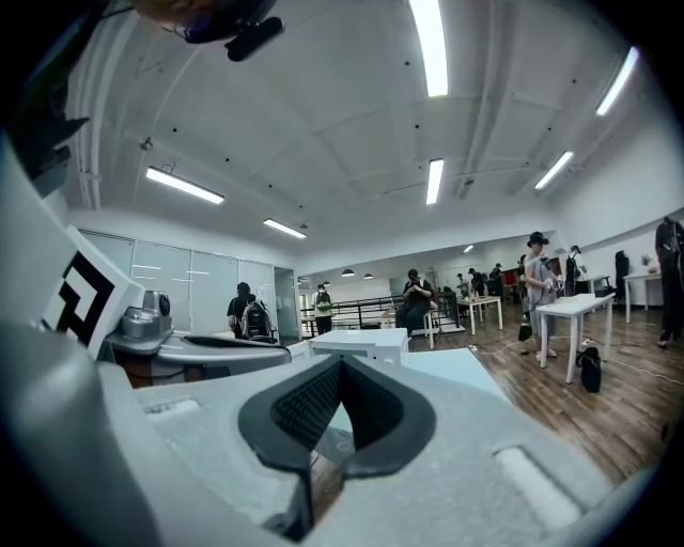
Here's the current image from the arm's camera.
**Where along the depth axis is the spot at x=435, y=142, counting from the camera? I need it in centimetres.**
roughly 205.2 centimetres

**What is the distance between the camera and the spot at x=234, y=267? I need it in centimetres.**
roughly 316.9 centimetres

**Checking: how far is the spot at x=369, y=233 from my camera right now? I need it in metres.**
roughly 4.349 metres

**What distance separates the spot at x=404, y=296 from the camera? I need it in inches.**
roughly 118.9 inches

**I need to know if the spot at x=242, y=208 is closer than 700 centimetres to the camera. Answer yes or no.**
yes

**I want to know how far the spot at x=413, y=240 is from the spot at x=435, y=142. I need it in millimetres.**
roughly 2316 millimetres

